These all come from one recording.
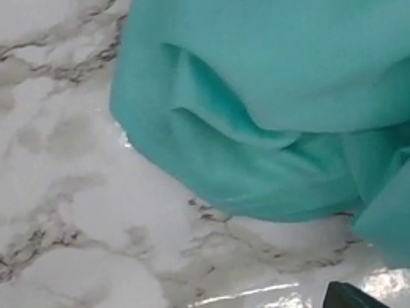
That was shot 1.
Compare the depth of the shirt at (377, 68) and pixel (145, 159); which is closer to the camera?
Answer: Measured from the camera, the closer of the shirt at (377, 68) and pixel (145, 159) is the shirt at (377, 68).
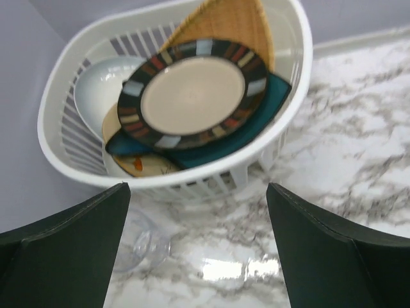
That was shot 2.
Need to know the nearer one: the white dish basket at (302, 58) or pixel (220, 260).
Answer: Depth-wise, of the white dish basket at (302, 58) and pixel (220, 260), the nearer is the white dish basket at (302, 58).
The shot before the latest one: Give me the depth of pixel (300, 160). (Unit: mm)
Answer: The distance between the camera and pixel (300, 160) comes out to 277mm.
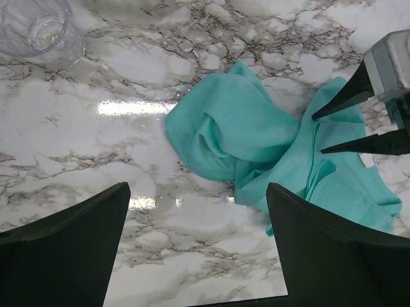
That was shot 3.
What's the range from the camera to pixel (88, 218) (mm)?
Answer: The depth of pixel (88, 218) is 99mm.
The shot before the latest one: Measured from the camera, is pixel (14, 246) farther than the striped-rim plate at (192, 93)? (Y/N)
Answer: N
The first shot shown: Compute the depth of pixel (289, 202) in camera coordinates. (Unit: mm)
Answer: Pixel (289, 202) lies at roughly 289mm from the camera.
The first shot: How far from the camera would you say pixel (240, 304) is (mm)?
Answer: From where the picture was taken, pixel (240, 304) is about 306mm away.
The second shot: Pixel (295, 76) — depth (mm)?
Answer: The camera sees pixel (295, 76) at a depth of 310mm.
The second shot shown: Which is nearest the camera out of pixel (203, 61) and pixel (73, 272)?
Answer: Comparing pixel (203, 61) and pixel (73, 272), the smaller distance from the camera belongs to pixel (73, 272).
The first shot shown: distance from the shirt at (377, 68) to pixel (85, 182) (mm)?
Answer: Going straight from the shirt at (377, 68) to pixel (85, 182) covers 158mm.
